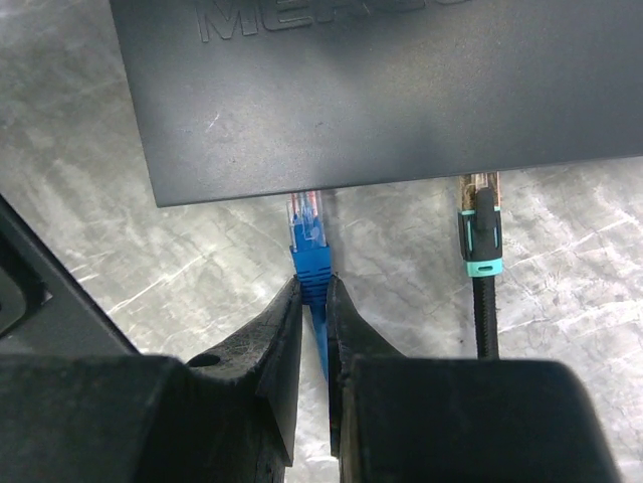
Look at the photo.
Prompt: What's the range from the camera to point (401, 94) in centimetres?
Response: Maybe 11.0 centimetres.

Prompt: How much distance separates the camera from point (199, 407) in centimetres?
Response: About 3.7 centimetres from the camera.

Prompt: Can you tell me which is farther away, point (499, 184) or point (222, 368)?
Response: Point (499, 184), by depth.

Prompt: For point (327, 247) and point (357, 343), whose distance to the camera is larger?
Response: Point (327, 247) is deeper.

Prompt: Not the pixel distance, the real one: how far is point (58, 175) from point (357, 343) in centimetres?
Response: Around 13.7 centimetres.

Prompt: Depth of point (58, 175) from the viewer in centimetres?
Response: That's 15.2 centimetres.

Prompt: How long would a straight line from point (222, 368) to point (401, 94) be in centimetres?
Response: Around 8.5 centimetres, point to point.

